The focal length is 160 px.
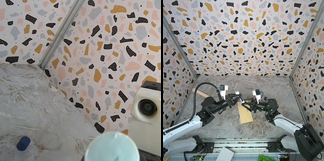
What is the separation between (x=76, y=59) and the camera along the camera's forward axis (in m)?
0.820

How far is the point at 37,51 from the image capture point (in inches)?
32.76

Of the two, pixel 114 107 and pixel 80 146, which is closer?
pixel 80 146

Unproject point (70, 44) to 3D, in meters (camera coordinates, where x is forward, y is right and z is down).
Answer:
(0.830, -0.044, -0.172)

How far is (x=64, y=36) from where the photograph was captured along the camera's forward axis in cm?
84.2

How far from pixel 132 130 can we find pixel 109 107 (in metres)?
0.576

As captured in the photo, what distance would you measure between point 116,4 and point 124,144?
740 mm

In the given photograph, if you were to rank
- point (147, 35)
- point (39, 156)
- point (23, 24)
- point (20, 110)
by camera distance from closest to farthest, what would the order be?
point (39, 156), point (20, 110), point (147, 35), point (23, 24)

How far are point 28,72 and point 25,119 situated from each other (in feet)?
0.875

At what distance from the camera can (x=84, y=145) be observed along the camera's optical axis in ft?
1.944

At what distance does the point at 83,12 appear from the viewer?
78.0 cm

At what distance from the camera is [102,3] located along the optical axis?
28.81 inches

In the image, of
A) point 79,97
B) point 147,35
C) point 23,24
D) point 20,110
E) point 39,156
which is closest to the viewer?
point 39,156

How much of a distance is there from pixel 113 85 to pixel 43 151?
15.48 inches

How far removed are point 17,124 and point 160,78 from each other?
1.815ft

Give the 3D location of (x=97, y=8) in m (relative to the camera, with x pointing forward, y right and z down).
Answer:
(0.745, 0.085, -0.324)

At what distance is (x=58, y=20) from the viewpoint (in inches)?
30.94

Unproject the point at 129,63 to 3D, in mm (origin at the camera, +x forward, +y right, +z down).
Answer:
(689, 229, -70)

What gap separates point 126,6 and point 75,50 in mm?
320

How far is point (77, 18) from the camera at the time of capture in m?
0.800

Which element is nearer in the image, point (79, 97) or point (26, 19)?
point (26, 19)

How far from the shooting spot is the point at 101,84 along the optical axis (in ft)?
2.500

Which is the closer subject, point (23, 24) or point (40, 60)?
point (23, 24)
